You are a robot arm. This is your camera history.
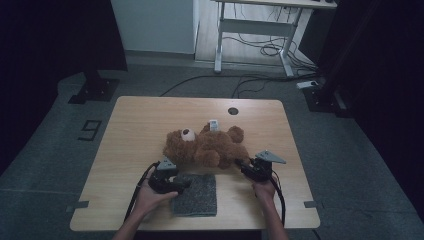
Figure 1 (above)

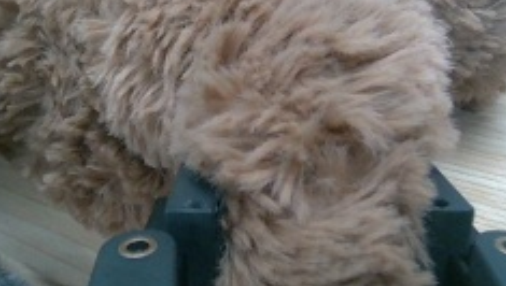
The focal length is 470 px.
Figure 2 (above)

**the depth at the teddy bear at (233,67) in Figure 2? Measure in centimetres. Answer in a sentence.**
By my estimate, the teddy bear at (233,67) in Figure 2 is 8.2 centimeters from the camera.

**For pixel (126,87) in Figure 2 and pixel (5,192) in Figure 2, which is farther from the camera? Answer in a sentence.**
Checking pixel (126,87) in Figure 2 against pixel (5,192) in Figure 2, the farther from the camera turns out to be pixel (5,192) in Figure 2.

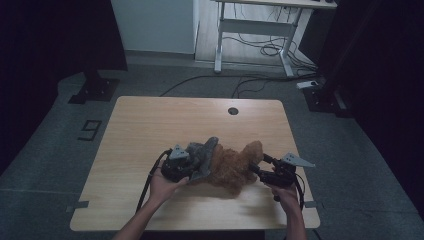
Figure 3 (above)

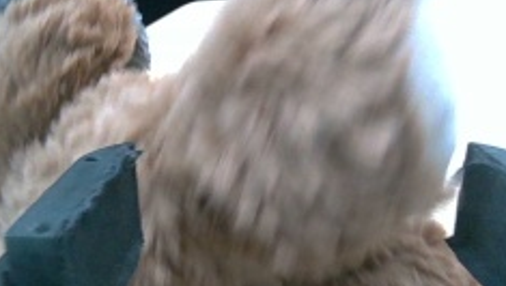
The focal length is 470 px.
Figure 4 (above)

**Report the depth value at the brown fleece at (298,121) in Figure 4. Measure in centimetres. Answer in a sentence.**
Along the camera's viewing axis, the brown fleece at (298,121) in Figure 4 is 8.6 centimeters out.

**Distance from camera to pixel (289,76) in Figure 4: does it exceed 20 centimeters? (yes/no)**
No

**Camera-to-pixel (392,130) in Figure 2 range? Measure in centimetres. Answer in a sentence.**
In camera coordinates, pixel (392,130) in Figure 2 has a depth of 7.4 centimeters.

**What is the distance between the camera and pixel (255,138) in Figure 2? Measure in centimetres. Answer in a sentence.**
The estimated depth of pixel (255,138) in Figure 2 from the camera is 7.6 centimeters.

